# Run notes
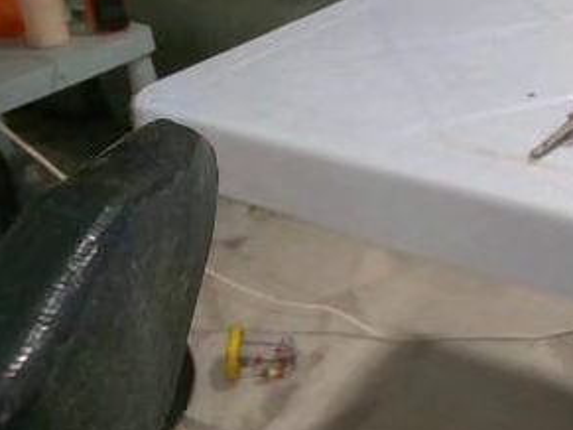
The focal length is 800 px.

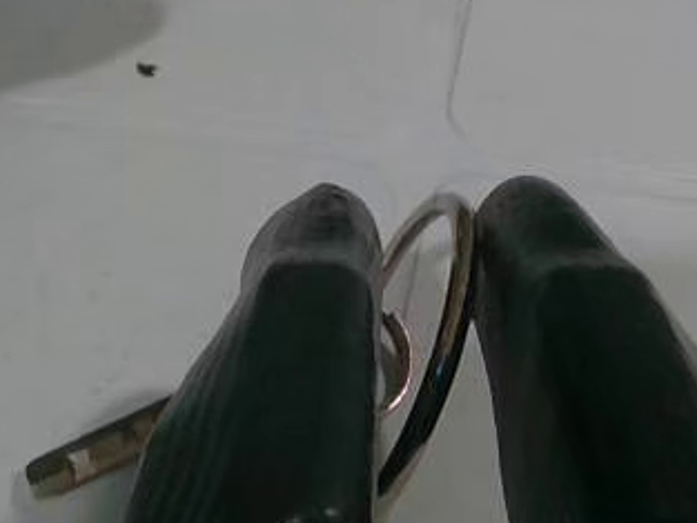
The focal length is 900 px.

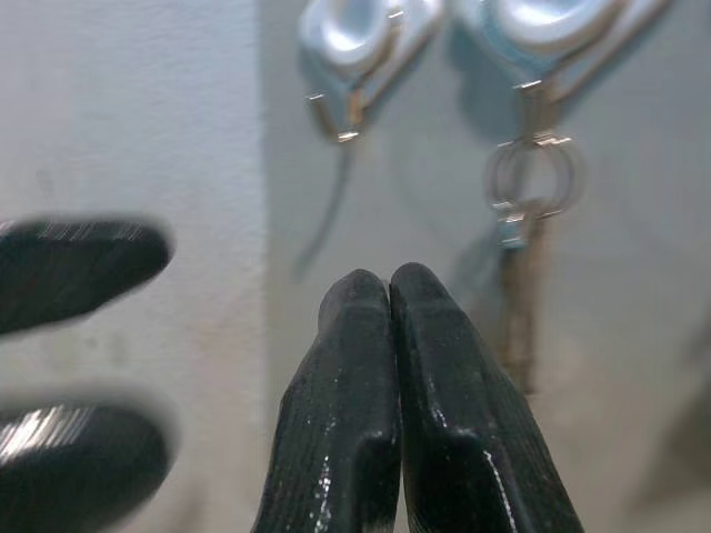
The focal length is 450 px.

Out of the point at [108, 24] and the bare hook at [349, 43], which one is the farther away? Farther: the point at [108, 24]
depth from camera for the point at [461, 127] 4.7 in, roughly.
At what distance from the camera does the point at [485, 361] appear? The depth is 2.5 in.
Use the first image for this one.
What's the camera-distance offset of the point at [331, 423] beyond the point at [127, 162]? My estimate is 45.4 in.
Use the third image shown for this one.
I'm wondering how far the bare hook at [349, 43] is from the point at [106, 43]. Estimated: 6.3 in.
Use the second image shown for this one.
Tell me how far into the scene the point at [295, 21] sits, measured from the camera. It's roughly 6.3 in from the lens.
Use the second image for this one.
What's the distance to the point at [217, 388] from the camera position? The depth is 2.7 in.
